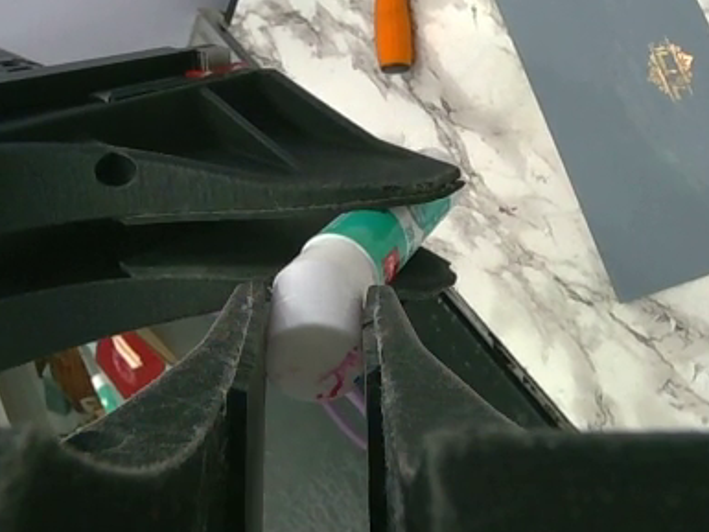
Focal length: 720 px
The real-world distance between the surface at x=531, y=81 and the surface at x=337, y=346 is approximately 367 mm.
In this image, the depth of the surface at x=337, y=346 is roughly 132 mm.
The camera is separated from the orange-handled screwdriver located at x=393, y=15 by 509 mm.
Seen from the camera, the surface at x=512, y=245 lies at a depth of 484 mm.
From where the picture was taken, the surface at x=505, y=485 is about 33 mm away.
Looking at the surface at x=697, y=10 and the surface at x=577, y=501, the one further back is the surface at x=697, y=10.
